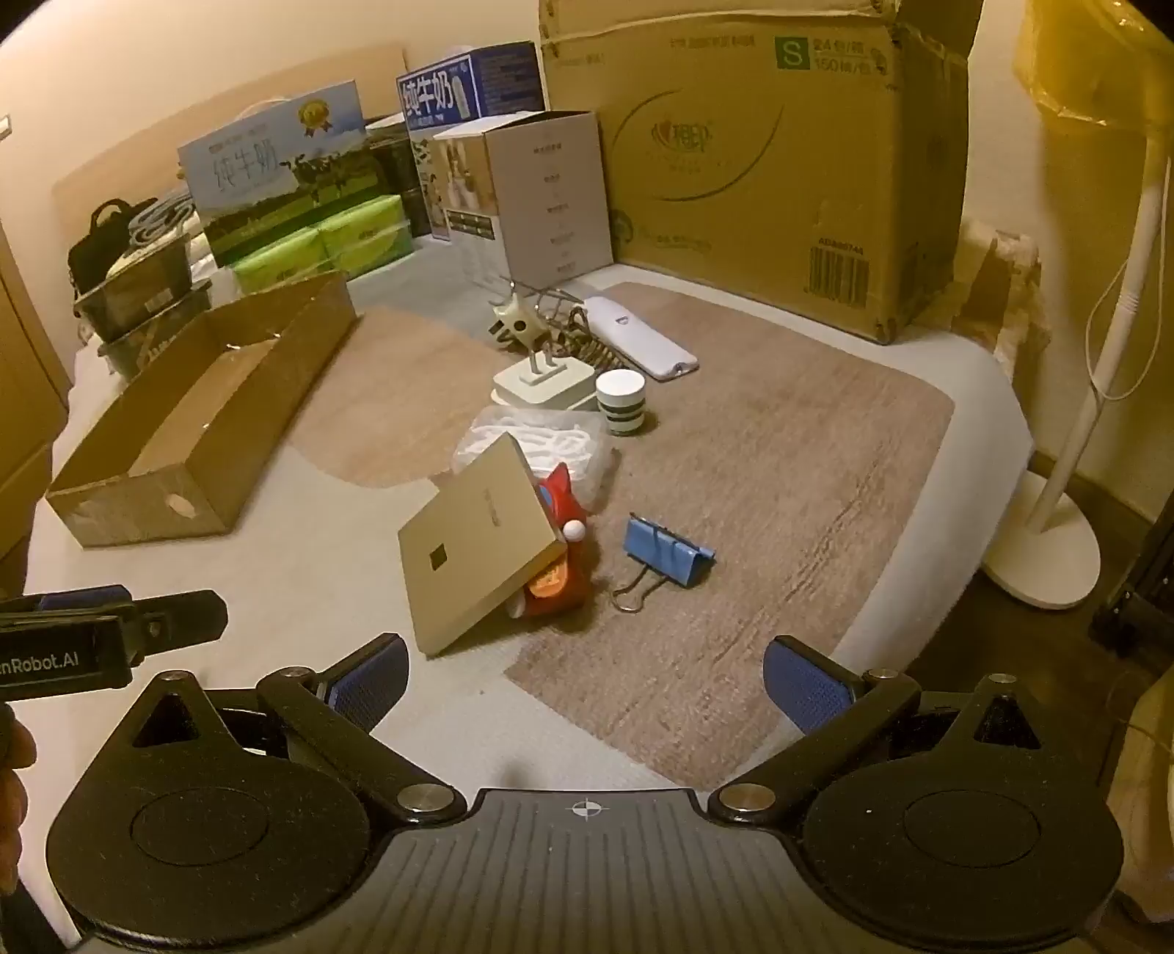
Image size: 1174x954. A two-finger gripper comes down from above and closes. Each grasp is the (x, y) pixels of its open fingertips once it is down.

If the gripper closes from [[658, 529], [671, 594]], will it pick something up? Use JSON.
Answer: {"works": false, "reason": "slips"}

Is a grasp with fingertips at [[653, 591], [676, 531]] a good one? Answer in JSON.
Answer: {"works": true}

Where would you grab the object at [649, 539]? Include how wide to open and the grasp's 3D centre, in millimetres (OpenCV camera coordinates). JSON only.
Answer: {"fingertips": [[650, 592], [677, 530]], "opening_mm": 42, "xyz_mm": [38, 26, 268]}

